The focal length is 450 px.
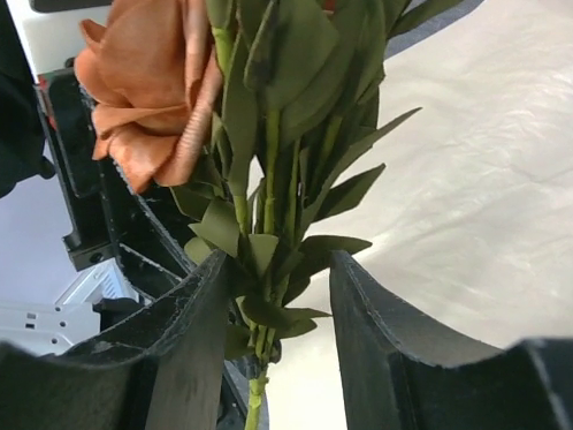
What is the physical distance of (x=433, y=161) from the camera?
0.51 m

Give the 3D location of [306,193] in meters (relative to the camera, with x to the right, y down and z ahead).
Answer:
(0.006, -0.006, 0.130)

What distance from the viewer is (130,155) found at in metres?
0.12

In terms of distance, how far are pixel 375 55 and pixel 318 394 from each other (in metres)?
0.43

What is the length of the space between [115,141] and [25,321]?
395 millimetres

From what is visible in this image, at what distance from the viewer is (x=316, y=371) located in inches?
19.06

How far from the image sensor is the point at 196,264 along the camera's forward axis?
17.0 centimetres

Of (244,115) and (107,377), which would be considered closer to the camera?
(107,377)

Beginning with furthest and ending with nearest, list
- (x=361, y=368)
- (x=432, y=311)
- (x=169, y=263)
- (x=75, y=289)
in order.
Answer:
(x=75, y=289)
(x=432, y=311)
(x=169, y=263)
(x=361, y=368)

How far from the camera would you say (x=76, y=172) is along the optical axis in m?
0.17

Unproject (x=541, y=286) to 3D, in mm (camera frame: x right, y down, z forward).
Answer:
(226, 63, 399)

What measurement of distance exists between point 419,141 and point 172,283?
41.2 centimetres

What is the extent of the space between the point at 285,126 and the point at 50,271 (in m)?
0.81

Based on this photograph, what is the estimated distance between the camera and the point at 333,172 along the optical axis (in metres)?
0.13

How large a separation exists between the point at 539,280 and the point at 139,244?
0.36m

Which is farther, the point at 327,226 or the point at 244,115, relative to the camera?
the point at 327,226

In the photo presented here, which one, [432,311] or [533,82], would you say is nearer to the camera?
[432,311]

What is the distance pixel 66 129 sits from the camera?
0.16 m

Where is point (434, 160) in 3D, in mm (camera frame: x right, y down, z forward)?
(169, -62, 510)

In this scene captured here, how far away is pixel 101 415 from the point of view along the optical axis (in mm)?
51

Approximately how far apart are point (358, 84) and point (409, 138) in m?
0.45

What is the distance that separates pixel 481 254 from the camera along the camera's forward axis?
43.9cm

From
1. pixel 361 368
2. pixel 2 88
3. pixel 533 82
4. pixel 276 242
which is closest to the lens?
pixel 361 368
